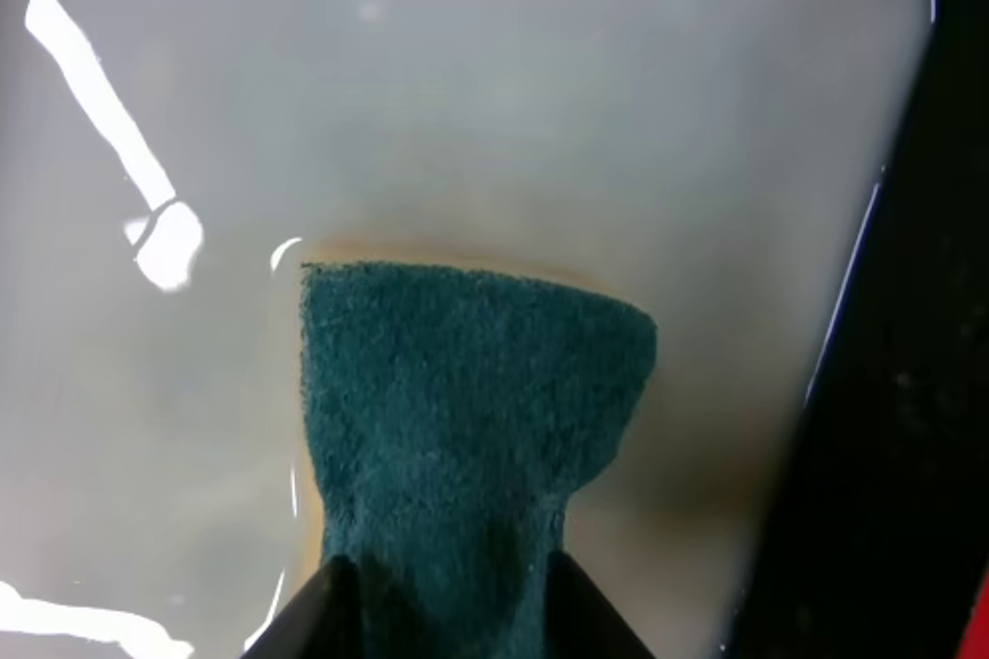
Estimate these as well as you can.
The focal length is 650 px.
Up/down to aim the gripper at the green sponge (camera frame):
up
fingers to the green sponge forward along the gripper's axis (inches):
1.0
